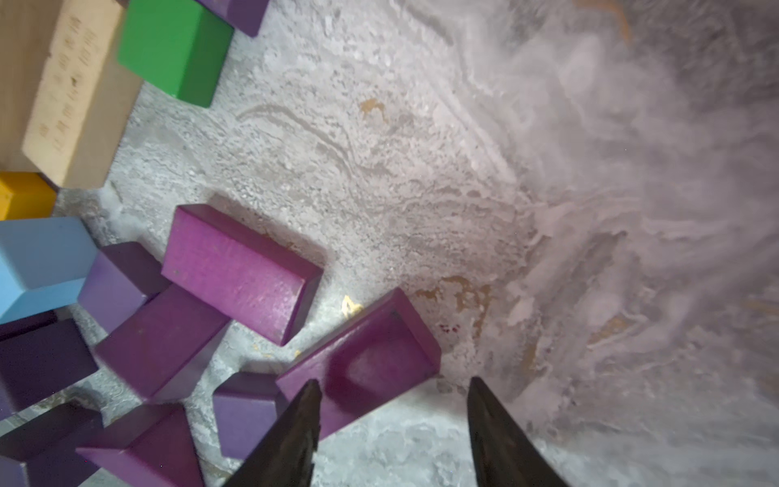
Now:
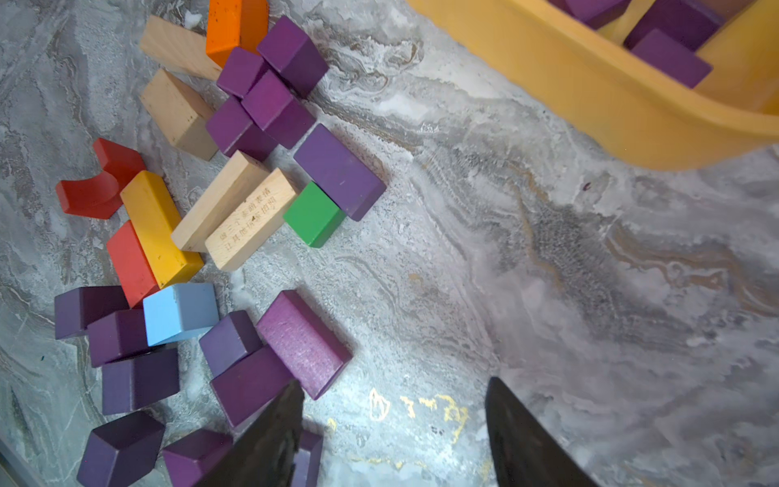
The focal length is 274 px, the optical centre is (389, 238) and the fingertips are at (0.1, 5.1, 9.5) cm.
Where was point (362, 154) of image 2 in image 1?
out of view
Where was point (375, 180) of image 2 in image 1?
out of view
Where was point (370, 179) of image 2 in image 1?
out of view
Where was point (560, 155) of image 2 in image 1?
out of view
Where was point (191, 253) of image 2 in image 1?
[16, 176]
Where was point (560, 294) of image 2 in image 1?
[631, 49]
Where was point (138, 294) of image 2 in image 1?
out of view
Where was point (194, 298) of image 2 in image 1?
[44, 242]
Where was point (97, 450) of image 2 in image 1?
out of view
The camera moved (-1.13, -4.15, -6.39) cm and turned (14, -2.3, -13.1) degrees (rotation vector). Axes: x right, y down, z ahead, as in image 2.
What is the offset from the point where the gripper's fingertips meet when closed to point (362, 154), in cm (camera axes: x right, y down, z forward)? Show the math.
In image 1: out of view, so can't triangulate
Depth by eye ≈ 18.9 cm
Right of the camera ≈ -1.8 cm
Down from the camera ≈ -5.4 cm
From the fingertips = (right, down, depth) − fingertips = (-1.8, -5.4, 18.9) − (0.1, 5.1, 9.5) = (-1.9, -10.5, 9.4) cm
Between the fingers? no
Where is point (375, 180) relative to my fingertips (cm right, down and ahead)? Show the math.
In image 1: out of view, so can't triangulate
Depth by eye ≈ 16.8 cm
Right of the camera ≈ -0.8 cm
Down from the camera ≈ -3.3 cm
From the fingertips = (right, down, depth) − fingertips = (-0.8, -3.3, 16.8) − (0.1, 5.1, 9.5) = (-0.9, -8.4, 7.3) cm
Between the fingers? no
